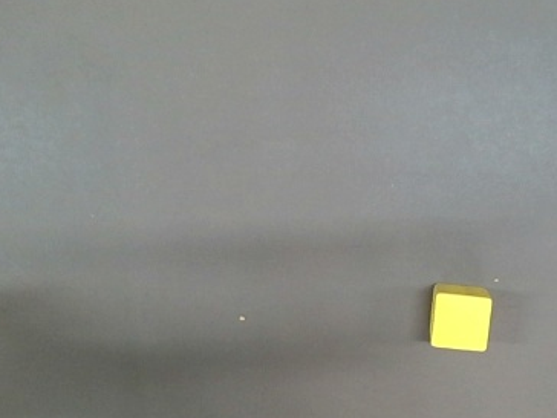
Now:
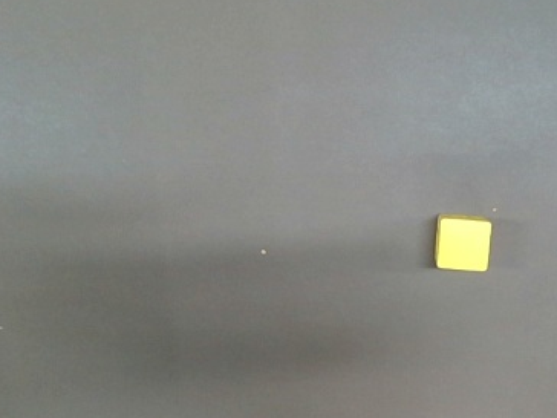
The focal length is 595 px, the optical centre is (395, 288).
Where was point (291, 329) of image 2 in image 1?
[271, 402]
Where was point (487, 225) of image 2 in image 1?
[487, 301]
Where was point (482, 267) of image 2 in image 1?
[481, 346]
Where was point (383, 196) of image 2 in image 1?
[374, 262]
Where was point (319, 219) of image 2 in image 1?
[303, 285]
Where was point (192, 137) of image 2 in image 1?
[167, 192]
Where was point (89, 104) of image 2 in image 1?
[56, 155]
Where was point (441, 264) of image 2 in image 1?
[436, 342]
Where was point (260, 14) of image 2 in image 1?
[245, 63]
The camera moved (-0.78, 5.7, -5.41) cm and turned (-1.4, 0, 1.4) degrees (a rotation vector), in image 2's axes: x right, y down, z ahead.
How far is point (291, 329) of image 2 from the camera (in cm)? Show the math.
In image 1: (271, 402)
Lens distortion: small
Corrected for the turn = (271, 402) rotated by (1.4, 0, -1.4) degrees = (274, 390)
Shift in y = 390 − 329 = 61 px
Pixels from centre = 390 − 288 = 102 px
Depth = (focal length × move down − pixels from centre × move ahead) / shift = (595 × 5.7 − 102 × (-5.41)) / 61 = (3391.5 − (-551.82)) / 61 = 3943.32 / 61 = 64.6 cm
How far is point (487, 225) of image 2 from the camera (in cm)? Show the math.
In image 1: (487, 301)
Lens distortion: small
Corrected for the turn = (487, 301) rotated by (1.4, 0, -1.4) degrees = (487, 284)
Shift in y = 284 − 225 = 59 px
Pixels from centre = 284 − 288 = -4 px
Depth = (focal length × move down − pixels from centre × move ahead) / shift = (595 × 5.7 − (-4) × (-5.41)) / 59 = (3391.5 − 21.64) / 59 = 3369.86 / 59 = 57.1 cm
